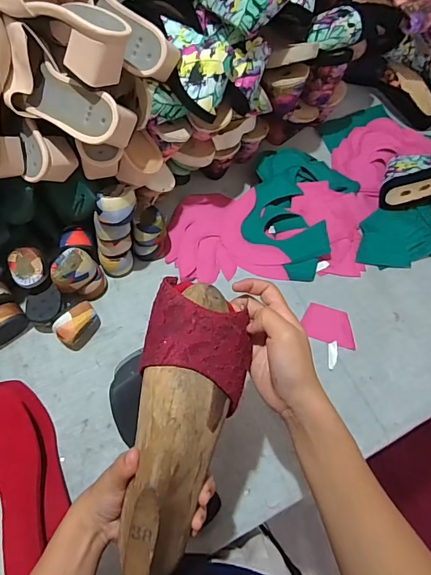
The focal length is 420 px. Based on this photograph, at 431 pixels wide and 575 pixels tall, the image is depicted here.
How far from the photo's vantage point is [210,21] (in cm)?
54.4

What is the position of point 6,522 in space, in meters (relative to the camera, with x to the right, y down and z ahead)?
(-0.245, 0.269, 0.491)

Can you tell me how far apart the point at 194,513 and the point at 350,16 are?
0.666m

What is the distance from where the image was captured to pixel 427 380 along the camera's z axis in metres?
0.627

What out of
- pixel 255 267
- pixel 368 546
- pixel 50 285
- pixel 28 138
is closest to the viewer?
pixel 368 546

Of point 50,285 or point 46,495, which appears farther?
point 50,285

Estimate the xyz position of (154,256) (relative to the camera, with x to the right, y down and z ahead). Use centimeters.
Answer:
(-10.0, -5.3, 65.3)

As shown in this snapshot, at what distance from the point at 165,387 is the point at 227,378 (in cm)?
5.4

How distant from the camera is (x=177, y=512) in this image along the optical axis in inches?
13.56

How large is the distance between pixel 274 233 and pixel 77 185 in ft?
1.047

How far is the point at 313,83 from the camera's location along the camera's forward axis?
2.156 feet

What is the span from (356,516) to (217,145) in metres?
0.481

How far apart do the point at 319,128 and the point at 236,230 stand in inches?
11.37

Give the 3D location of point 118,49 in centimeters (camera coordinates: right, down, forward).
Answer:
(-9.7, -23.9, 38.1)

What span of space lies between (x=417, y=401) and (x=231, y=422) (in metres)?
0.251

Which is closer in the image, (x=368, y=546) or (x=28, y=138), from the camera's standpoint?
(x=368, y=546)

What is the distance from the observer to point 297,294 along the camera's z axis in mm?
663

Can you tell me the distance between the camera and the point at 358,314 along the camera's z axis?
66.4 centimetres

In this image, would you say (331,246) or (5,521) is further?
(331,246)

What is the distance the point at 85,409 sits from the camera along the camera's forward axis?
567mm

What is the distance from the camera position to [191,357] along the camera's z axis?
1.177 feet

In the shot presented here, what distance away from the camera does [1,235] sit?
0.535 metres

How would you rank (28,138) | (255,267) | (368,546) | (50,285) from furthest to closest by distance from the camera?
(255,267), (50,285), (28,138), (368,546)
